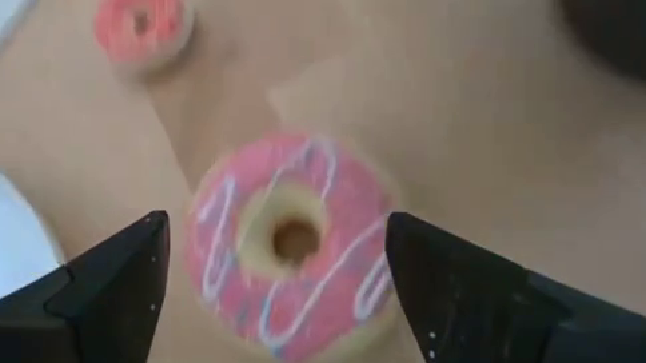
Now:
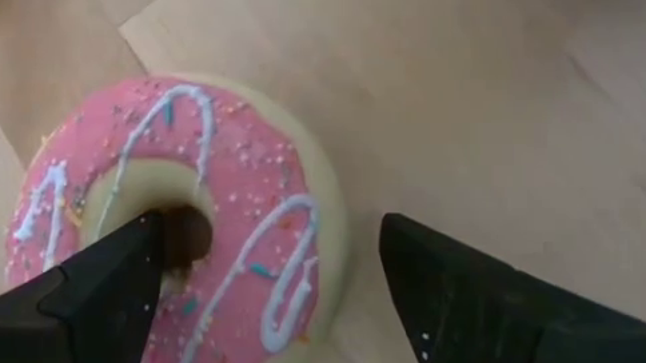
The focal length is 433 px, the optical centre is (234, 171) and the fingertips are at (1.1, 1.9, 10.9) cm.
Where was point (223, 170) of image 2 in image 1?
[338, 198]
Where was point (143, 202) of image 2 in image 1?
[280, 212]
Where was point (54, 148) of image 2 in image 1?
[227, 168]
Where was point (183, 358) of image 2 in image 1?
[298, 317]
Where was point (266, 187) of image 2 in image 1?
[366, 213]
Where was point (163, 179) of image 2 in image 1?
[297, 199]
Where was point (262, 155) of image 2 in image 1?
[365, 192]
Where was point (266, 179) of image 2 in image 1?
[366, 207]
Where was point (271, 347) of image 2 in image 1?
[360, 317]
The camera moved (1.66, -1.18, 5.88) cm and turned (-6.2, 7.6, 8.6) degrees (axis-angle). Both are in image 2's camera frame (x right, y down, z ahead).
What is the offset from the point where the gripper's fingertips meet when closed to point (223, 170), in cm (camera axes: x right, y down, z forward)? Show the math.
Match in image 1: (338, 198)
Lens distortion: small
Corrected for the turn = (338, 198) rotated by (6.2, -7.6, -8.6) degrees = (278, 140)
Parallax in x = 278 − 223 = 55 px
Pixels from centre = 278 − 234 = 44 px
Depth = (focal length × move right − pixels from centre × move ahead) / parallax = (433 × 1.66 − 44 × 5.88) / 55 = (718.78 − 258.72) / 55 = 460.06 / 55 = 8.4 cm
Right of the camera = (x − centre x) × depth / focal length = (223 − 234) × 8.4 / 433 = -0.2 cm
Down from the camera = (y − centre y) × depth / focal length = (170 − 171) × 8.4 / 433 = 0.0 cm
From the fingertips = (right, down, depth) − fingertips = (-0.2, 0.0, 8.4) − (1.1, 1.9, 10.9) = (-1.3, -1.9, -2.5) cm
Would closing now pinch that exact spot? no
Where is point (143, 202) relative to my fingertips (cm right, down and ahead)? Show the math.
Match in image 1: (280, 212)
Lens distortion: small
Corrected for the turn = (280, 212) rotated by (6.2, -7.6, -8.6) degrees = (225, 162)
Parallax in x = 225 − 143 = 82 px
Pixels from centre = 225 − 234 = -9 px
Depth = (focal length × move right − pixels from centre × move ahead) / parallax = (433 × 1.66 − (-9) × 5.88) / 82 = (718.78 − (-52.92)) / 82 = 771.7 / 82 = 9.4 cm
Right of the camera = (x − centre x) × depth / focal length = (143 − 234) × 9.4 / 433 = -2.0 cm
Down from the camera = (y − centre y) × depth / focal length = (202 − 171) × 9.4 / 433 = 0.7 cm
From the fingertips = (right, down, depth) − fingertips = (-2.0, 0.7, 9.4) − (1.1, 1.9, 10.9) = (-3.1, -1.2, -1.5) cm
Would closing now pinch that exact spot? maybe
